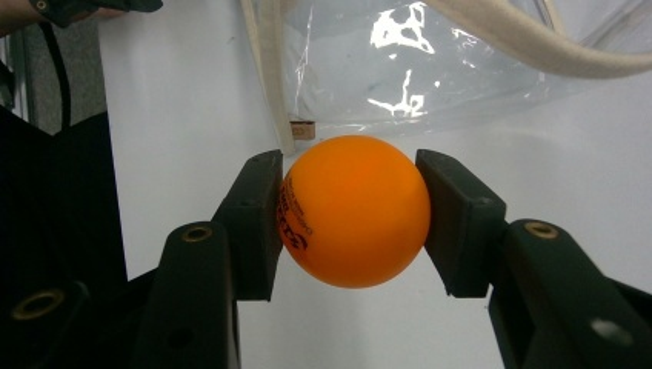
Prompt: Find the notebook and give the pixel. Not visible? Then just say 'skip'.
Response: skip

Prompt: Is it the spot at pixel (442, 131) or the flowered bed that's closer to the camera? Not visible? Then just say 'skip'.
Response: skip

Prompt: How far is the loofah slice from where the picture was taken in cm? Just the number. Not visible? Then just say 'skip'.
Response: skip

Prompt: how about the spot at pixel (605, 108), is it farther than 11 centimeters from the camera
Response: Yes

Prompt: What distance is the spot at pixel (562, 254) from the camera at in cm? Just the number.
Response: 6.4

